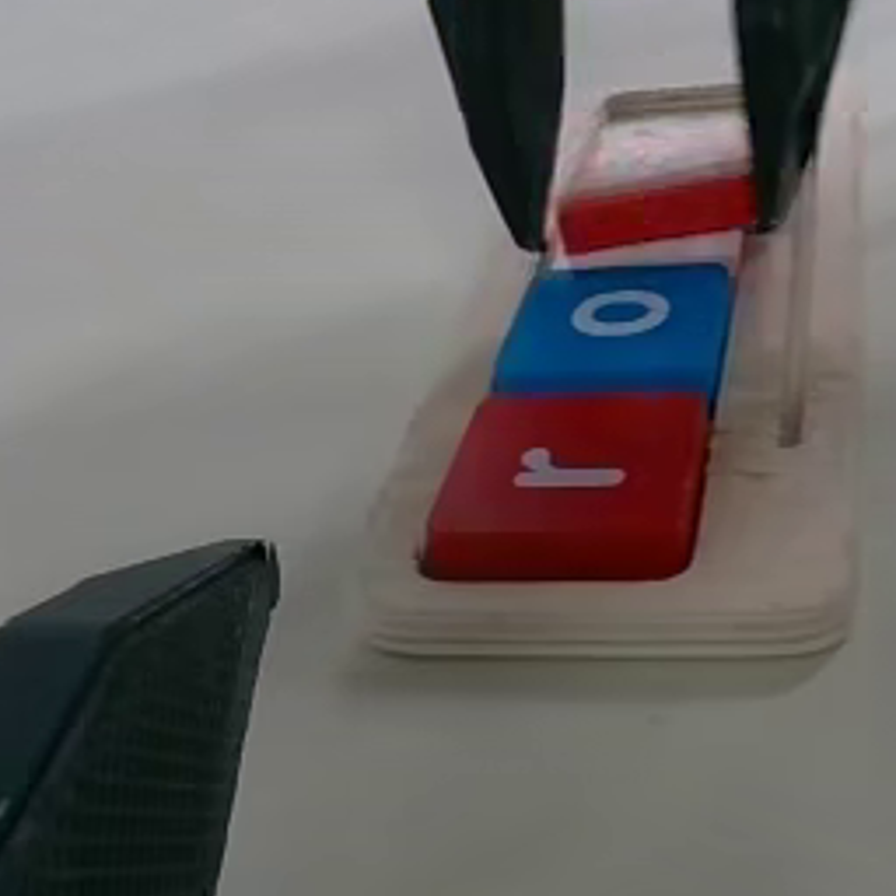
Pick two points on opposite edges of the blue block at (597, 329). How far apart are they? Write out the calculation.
Actual size ≈ 3.5 cm
Opposite edges: (514, 327), (727, 334)
Size in the image = √((727 - 514)² + (334 - 327)²) = 213 px
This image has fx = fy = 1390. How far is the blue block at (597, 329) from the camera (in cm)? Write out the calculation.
Distance = focal length × actual size / size in the image = 1390 × 3.5 / 213 = 22.8 cm
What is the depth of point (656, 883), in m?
0.150
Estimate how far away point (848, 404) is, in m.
0.209
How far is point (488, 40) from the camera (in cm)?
20.9
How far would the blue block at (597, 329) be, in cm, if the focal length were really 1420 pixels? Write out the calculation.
Distance = focal length × actual size / size in the image = 1420 × 3.5 / 213 = 23.3 cm
